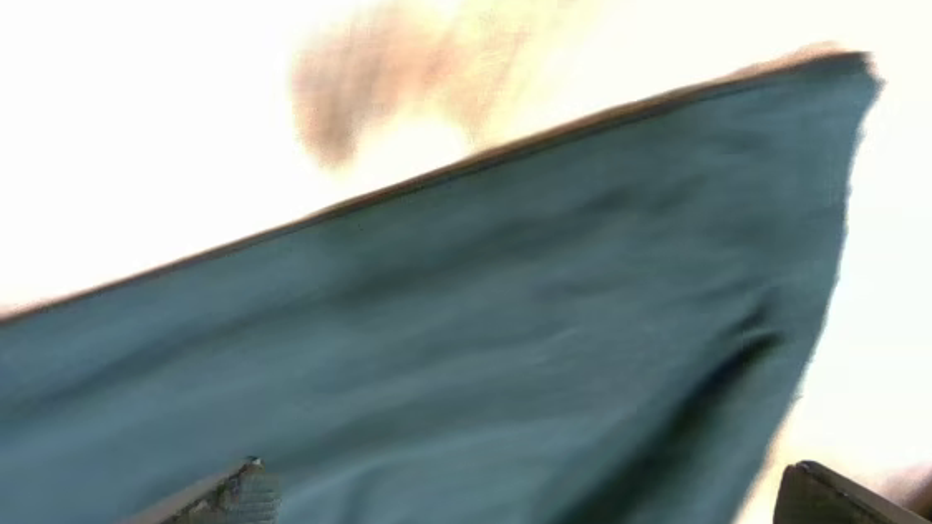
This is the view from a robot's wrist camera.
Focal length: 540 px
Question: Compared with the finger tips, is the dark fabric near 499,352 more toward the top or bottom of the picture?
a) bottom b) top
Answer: b) top

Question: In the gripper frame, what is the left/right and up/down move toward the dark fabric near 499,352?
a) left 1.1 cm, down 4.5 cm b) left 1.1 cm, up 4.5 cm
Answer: a) left 1.1 cm, down 4.5 cm

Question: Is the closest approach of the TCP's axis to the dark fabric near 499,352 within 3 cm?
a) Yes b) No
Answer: b) No

